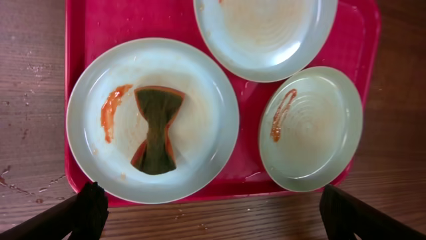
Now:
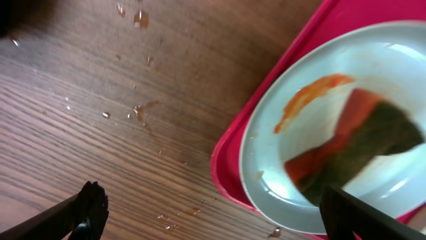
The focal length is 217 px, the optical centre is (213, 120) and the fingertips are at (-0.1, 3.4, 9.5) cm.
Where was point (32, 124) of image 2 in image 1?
out of view
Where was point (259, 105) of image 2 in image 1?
[83, 130]
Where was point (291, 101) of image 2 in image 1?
[101, 117]
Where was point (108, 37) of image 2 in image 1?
out of view
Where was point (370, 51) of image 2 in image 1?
[127, 65]
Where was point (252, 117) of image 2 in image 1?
[84, 139]
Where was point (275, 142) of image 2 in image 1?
[114, 148]
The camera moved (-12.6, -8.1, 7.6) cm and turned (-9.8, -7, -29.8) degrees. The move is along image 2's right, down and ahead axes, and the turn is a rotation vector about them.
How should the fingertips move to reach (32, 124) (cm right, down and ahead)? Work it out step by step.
In image 1: out of view, so can't triangulate
Depth ≈ 17.0 cm
Right of the camera ≈ -14.4 cm
Down from the camera ≈ 0.3 cm
From the fingertips = (right, down, depth) − fingertips = (-14.4, 0.3, 17.0) − (-0.1, 3.4, 9.5) = (-14.3, -3.1, 7.5) cm
Between the fingers? no
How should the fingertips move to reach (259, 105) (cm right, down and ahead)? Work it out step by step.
In image 1: (83, 130)
Lens distortion: small
With the camera's turn undone = (83, 130) rotated by (9.8, 7, 29.8) degrees = (133, 37)
Disparity in x = 133 − 259 = -126 px
Pixels from centre = 133 − 213 = -80 px
Depth = (focal length × move right − pixels from centre × move ahead) / disparity = (217 × (-12.6) − (-80) × 7.6) / (-126) = (-2734.2 − (-608)) / (-126) = -2126.2 / (-126) = 16.9 cm
Right of the camera = (x − centre x) × depth / focal length = (259 − 213) × 16.9 / 217 = 3.6 cm
Down from the camera = (y − centre y) × depth / focal length = (105 − 120) × 16.9 / 217 = -1.2 cm
From the fingertips = (right, down, depth) − fingertips = (3.6, -1.2, 16.9) − (-0.1, 3.4, 9.5) = (3.7, -4.6, 7.4) cm
Between the fingers? no
